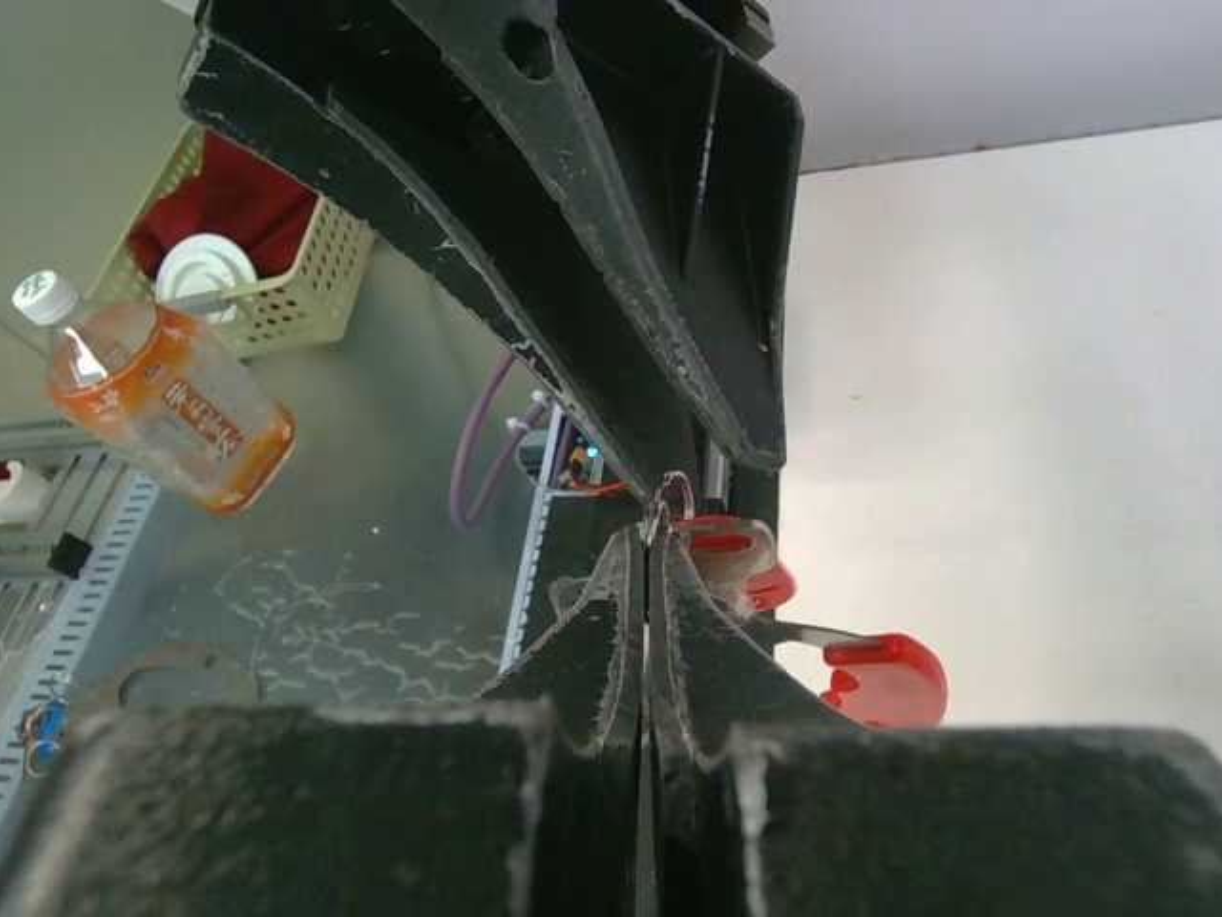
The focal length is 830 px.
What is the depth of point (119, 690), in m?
0.557
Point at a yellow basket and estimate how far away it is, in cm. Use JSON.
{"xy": [251, 258], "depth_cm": 73.1}
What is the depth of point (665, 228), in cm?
15.0
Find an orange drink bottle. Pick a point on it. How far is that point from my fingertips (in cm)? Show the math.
Where the fingertips would meet: pixel (647, 552), depth ~ 14.9 cm
Orange drink bottle: pixel (155, 392), depth ~ 52.6 cm
Ahead = object depth - fingertip depth = 52.6 - 14.9 = 37.7 cm
Right of the fingertips ~ -32.1 cm
Down from the fingertips ~ -5.9 cm
Total distance = sqrt(ahead**2 + right**2 + down**2) = sqrt(37.7**2 + (-32.1)**2 + (-5.9)**2) = 49.9 cm
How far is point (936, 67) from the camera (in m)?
0.651
